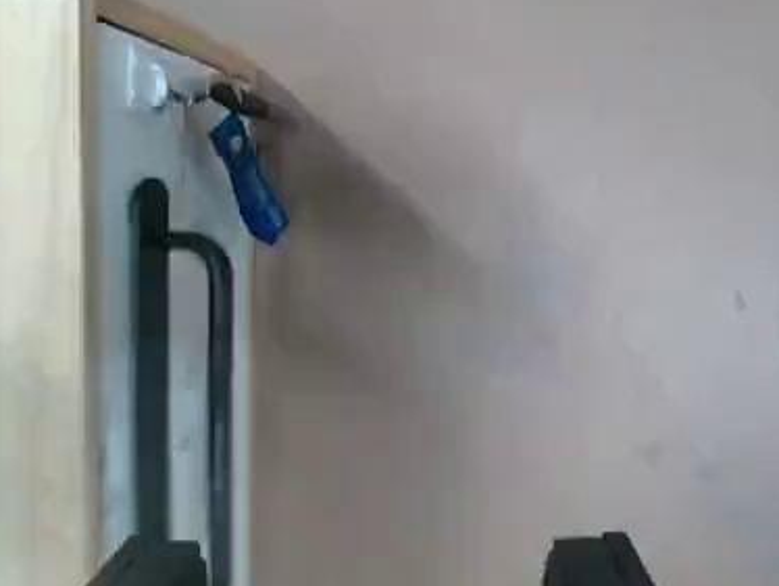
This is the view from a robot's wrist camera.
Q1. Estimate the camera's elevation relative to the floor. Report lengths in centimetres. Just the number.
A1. 45.9

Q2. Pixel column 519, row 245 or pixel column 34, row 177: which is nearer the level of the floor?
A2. pixel column 519, row 245

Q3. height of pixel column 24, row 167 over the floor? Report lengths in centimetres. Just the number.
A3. 20.5

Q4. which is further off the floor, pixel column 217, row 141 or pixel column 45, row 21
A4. pixel column 45, row 21

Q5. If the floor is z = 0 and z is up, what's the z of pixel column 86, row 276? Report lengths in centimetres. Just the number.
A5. 19.9

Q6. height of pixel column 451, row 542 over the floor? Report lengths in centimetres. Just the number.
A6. 0.0

